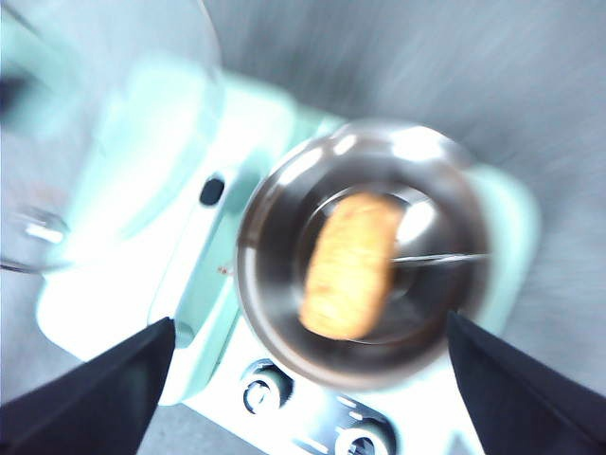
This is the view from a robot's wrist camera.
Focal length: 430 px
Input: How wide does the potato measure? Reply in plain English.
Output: About 5.2 cm, judging by the image.
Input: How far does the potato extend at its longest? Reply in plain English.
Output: Around 9.0 cm, longest side.
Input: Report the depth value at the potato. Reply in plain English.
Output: Around 25.4 cm.
